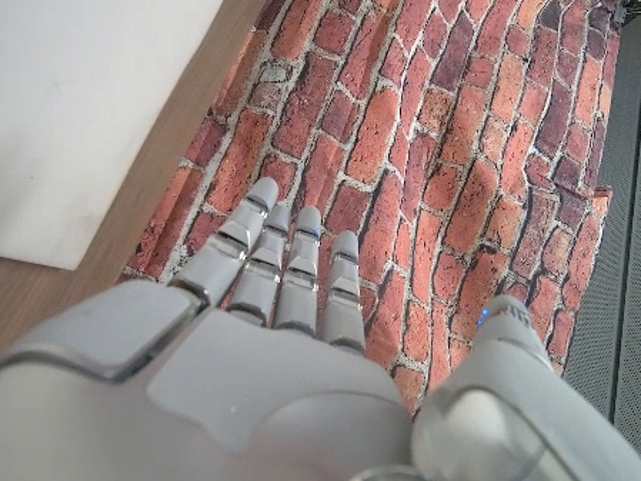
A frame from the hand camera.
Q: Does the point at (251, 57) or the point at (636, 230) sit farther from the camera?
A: point at (636, 230)
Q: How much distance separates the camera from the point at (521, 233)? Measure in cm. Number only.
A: 66.5
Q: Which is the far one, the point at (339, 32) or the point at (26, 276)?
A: point at (339, 32)
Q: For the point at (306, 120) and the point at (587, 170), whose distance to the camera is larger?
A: point at (587, 170)
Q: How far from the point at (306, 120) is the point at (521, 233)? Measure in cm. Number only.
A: 49.2
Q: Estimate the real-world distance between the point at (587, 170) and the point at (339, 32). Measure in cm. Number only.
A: 64.8
